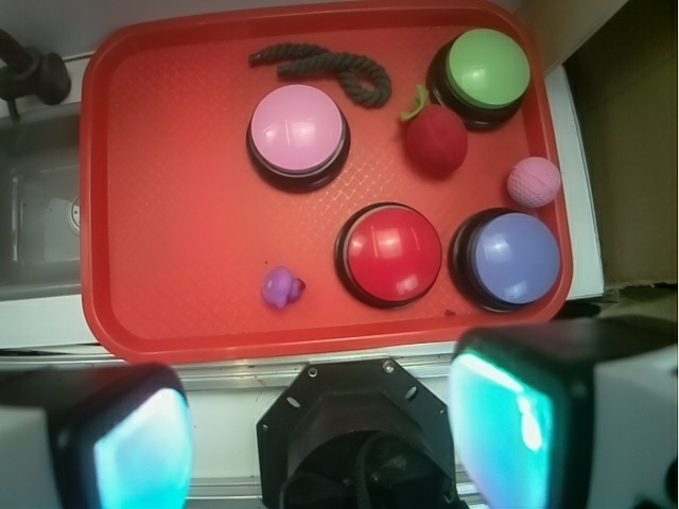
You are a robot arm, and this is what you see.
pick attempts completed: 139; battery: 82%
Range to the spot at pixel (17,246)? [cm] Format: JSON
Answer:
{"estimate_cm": 29}
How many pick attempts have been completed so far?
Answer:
139 pick attempts have been completed.
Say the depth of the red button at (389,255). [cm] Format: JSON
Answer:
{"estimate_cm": 26}
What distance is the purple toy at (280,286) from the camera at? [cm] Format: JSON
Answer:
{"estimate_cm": 27}
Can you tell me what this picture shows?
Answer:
A red tray next to a sink holds four large round push buttons in pink, green, red and blue-purple, along with a dark piece of rope, a red ball-like toy, a pink textured ball and a small purple toy, with parts of a robot gripper at the bottom.
